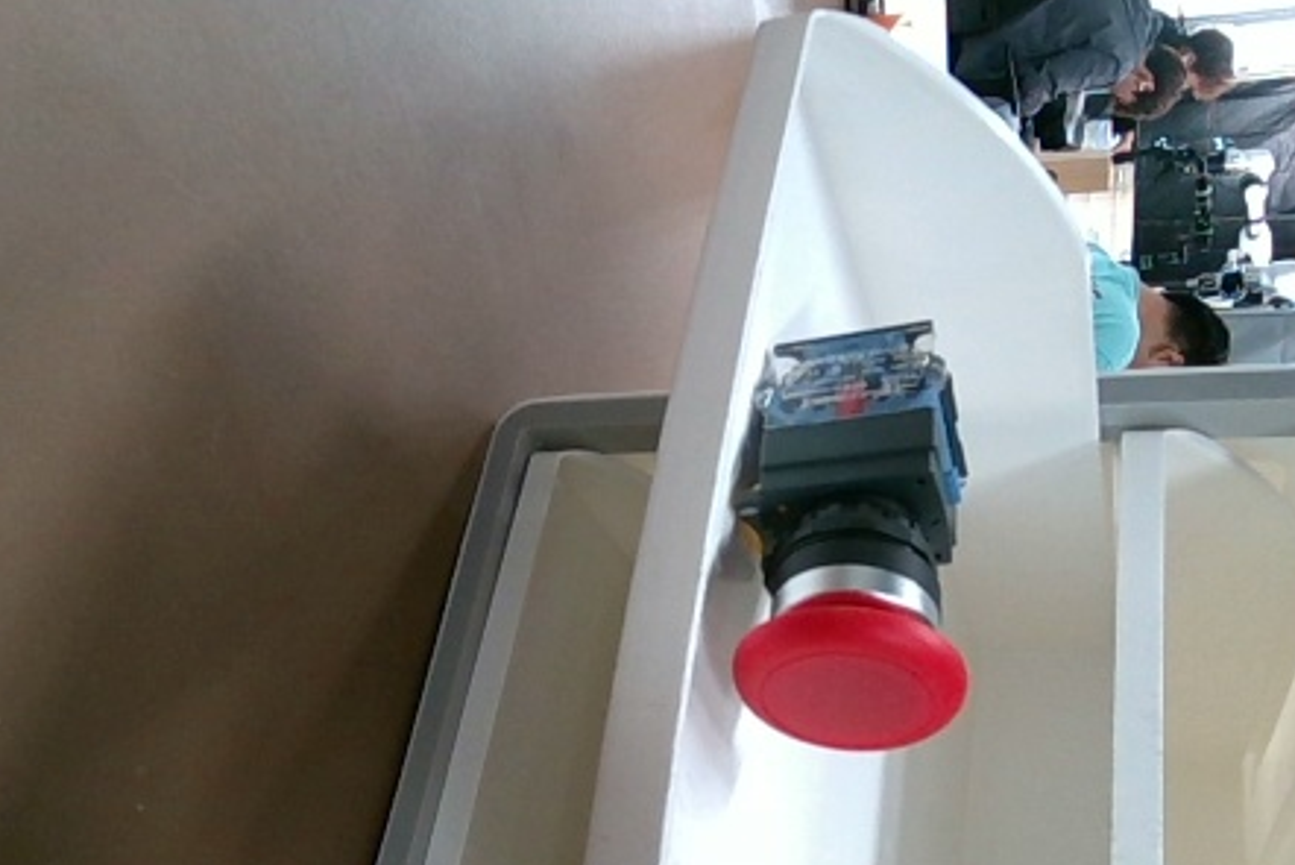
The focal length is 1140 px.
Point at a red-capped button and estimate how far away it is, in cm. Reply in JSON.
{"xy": [851, 675], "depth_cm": 19.3}
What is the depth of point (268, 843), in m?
0.305
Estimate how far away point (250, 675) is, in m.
0.296
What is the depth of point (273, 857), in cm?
30.7
